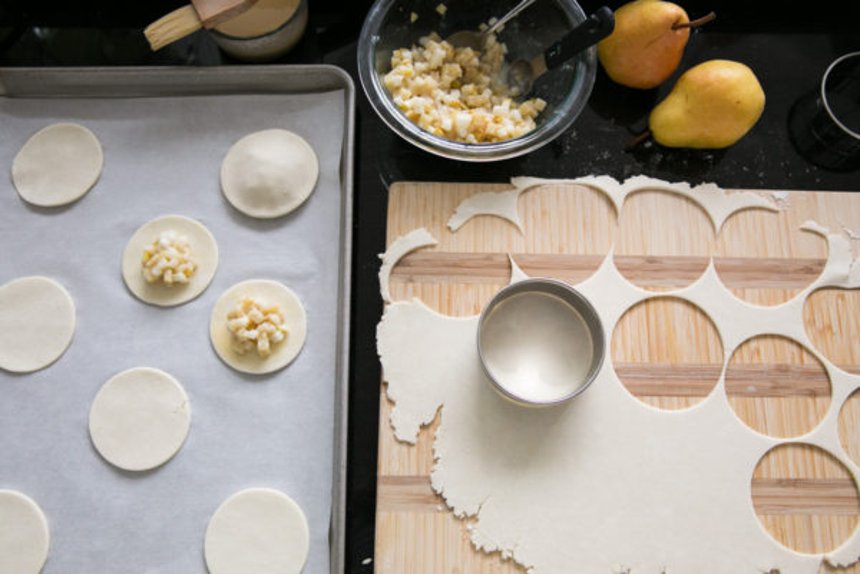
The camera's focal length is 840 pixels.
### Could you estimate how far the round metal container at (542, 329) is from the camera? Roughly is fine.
~24 inches

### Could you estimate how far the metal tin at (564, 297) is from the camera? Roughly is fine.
~24 inches

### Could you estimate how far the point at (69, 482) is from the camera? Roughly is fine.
~24 inches

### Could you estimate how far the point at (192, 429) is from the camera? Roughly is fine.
~24 inches

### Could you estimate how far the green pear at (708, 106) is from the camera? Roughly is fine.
~25 inches

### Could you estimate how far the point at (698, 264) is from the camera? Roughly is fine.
~25 inches

